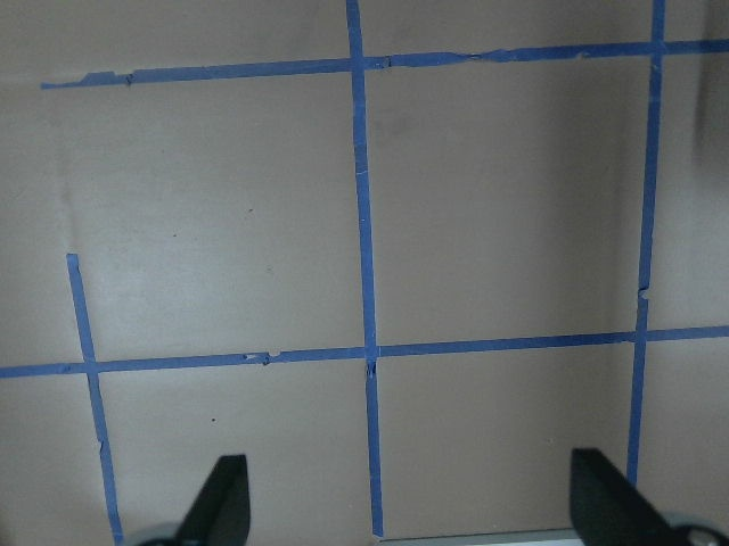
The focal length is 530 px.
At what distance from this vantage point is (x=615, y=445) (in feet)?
1.61

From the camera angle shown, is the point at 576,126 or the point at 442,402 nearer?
the point at 576,126

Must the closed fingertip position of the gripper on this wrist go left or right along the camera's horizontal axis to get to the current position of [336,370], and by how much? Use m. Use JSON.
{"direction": "left", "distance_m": 0.041}

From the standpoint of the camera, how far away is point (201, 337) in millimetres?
459

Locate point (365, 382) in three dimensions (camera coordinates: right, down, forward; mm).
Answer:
(-5, 102, 471)

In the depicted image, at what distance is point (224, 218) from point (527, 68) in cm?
27.4

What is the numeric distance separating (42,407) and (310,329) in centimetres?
25.2

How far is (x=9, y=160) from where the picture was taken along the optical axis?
425mm

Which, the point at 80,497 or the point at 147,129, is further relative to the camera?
the point at 80,497

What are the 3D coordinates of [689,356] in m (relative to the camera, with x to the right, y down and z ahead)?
(0.286, 0.079, 0.472)

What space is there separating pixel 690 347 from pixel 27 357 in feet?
1.93

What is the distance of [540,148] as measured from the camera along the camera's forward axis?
0.43m

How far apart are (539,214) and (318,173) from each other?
18.8 centimetres

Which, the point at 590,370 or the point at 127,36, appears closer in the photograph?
the point at 127,36

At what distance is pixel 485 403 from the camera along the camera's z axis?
47.8 centimetres

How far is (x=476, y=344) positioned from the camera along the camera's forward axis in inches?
18.34

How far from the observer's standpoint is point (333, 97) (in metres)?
0.42

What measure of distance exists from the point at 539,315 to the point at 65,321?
0.41 metres

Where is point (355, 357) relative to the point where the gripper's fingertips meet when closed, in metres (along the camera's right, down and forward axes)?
(-0.024, 0.018, 0.306)

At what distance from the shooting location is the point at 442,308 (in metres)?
0.46

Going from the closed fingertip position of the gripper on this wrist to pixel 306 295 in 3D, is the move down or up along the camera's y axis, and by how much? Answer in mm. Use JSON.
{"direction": "up", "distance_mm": 38}

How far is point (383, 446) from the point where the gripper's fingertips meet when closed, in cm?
34.1

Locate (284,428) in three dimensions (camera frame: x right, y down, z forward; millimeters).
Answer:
(-79, 145, 479)

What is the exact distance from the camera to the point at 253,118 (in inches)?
16.62

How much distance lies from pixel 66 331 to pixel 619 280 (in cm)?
48.1
